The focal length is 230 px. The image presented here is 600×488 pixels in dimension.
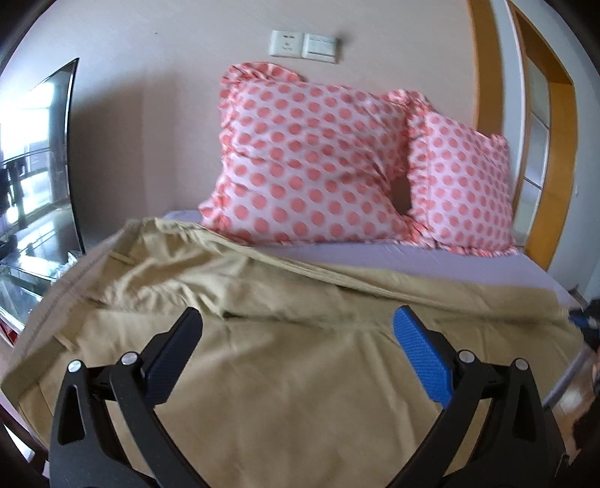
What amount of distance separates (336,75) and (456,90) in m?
0.424

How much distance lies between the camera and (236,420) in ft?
0.423

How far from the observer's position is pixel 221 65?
0.430m

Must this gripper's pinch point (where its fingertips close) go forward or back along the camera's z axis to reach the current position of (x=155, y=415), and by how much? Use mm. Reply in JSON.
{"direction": "back", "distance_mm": 88}

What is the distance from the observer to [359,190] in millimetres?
456

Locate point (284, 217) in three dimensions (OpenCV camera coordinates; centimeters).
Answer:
(-2.5, -4.9, 40.8)

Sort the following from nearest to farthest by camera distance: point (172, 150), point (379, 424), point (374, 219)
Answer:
point (379, 424)
point (374, 219)
point (172, 150)

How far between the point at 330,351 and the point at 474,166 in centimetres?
57.9

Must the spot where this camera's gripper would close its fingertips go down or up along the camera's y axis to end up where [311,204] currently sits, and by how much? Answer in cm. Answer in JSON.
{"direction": "up", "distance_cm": 11.1}

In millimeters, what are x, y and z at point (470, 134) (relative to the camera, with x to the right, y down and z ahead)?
(485, -314, 457)

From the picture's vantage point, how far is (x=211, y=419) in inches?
4.86

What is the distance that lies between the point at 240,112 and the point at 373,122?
0.300 meters

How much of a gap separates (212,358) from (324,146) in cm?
42.5

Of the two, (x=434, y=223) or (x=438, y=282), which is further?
(x=434, y=223)

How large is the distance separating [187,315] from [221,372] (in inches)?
4.07

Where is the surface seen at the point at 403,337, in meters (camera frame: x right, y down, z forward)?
(0.050, 0.044, 0.096)

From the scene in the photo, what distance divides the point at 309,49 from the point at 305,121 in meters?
0.241

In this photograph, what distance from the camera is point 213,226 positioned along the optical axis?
16.44 inches

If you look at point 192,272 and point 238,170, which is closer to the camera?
point 192,272

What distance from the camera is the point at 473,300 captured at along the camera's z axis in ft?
0.906

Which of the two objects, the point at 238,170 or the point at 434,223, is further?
the point at 434,223

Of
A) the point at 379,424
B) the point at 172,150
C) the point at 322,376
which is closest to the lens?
the point at 379,424

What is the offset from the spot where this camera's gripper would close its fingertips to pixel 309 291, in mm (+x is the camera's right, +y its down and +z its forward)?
(12, 19, 136)

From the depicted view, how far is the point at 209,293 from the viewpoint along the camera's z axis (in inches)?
9.59

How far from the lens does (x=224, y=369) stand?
168 mm

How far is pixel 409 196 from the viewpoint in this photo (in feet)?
1.919

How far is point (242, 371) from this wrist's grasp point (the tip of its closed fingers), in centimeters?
9.6
